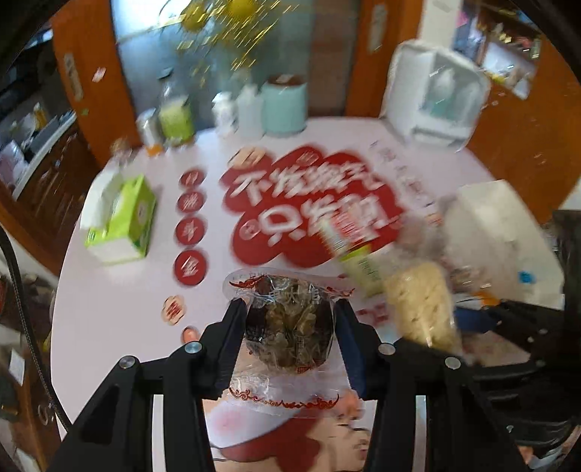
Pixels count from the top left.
- I need to know which of the spot at column 183, row 322 and the spot at column 357, row 202 is farther from the camera. Reply in plain English.
- Checking the spot at column 183, row 322 against the spot at column 357, row 202, the farther from the camera turns out to be the spot at column 357, row 202.
- What is the depth value of the spot at column 435, row 366 in cm? Reply in plain English.
- The camera depth at the spot at column 435, row 366 is 6 centimetres.
- Which is farther from the spot the photo was taken from, the spot at column 255, row 146 or the spot at column 148, row 267? Reply in plain English.
- Given the spot at column 255, row 146 and the spot at column 148, row 267, the farther one from the lens is the spot at column 255, row 146.
- how far away is the spot at column 342, row 229 from the camera in this shot
Give it in cm. Reply in plain English.
- The depth of the spot at column 342, row 229 is 34 centimetres.
- Under 20 centimetres from the camera, the spot at column 213, row 186? Reply YES or NO.
- NO.
- Find the distance between the spot at column 255, row 146 and the spot at column 435, row 366. Give it in cm. Reply in plain English.
- The vector from the spot at column 255, row 146 to the spot at column 435, row 366 has a length of 51 centimetres.
